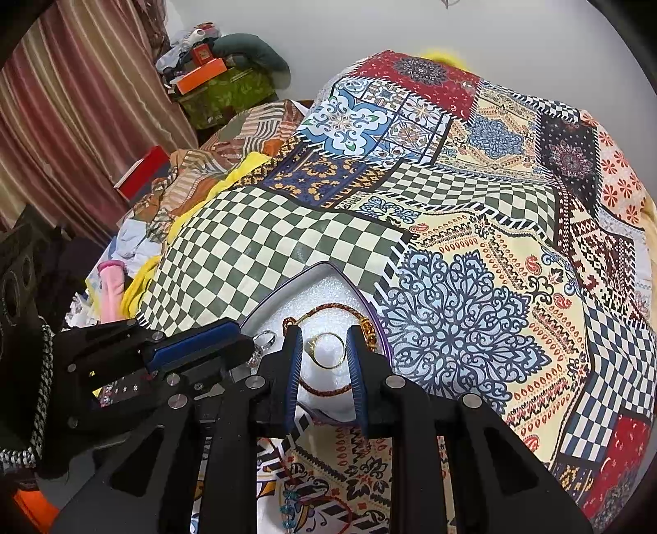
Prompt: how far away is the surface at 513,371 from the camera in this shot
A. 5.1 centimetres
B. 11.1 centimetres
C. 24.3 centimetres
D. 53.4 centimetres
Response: B.

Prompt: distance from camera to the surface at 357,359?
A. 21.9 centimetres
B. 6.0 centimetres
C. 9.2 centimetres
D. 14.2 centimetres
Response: C.

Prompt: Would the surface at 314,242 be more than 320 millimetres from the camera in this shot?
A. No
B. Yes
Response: A.

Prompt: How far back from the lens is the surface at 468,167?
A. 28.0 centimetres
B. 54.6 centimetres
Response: A.

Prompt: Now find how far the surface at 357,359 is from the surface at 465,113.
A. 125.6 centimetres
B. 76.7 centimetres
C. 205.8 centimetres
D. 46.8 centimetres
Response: D.

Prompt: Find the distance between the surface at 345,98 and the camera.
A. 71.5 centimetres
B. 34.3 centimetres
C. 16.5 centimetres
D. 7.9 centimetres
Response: B.

